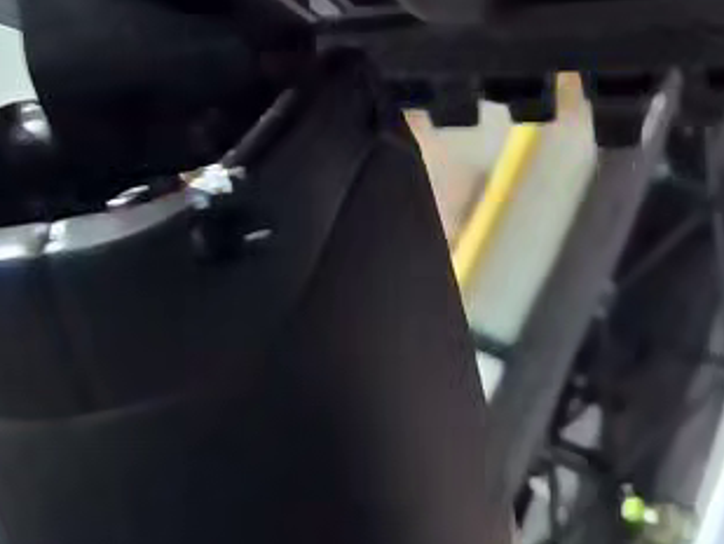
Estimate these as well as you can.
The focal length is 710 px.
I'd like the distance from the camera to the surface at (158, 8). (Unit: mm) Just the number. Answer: 69
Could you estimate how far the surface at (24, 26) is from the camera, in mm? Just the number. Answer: 72
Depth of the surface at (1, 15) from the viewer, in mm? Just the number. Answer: 80
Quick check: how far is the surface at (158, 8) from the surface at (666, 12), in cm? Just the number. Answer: 4.8
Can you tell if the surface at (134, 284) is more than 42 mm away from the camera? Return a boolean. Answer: true
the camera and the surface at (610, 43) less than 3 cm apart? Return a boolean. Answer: false
